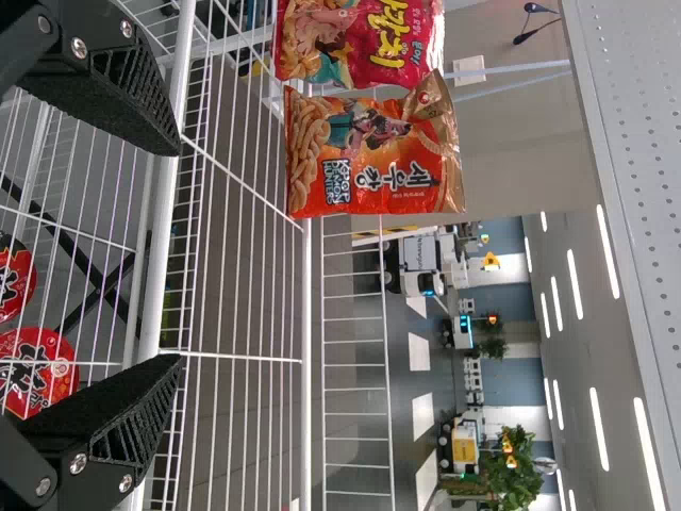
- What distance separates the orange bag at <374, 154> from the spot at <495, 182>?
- 57.2 inches.
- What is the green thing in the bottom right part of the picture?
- It is a leafy plant or small tree.
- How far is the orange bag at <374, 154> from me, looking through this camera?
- 19.0 inches.
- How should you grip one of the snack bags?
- Gently, without crushing the contents.
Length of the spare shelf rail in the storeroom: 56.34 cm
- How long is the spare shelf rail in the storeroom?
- The spare shelf rail in the storeroom is 56.34 cm long.
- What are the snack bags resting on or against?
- They are on a white wire rack.
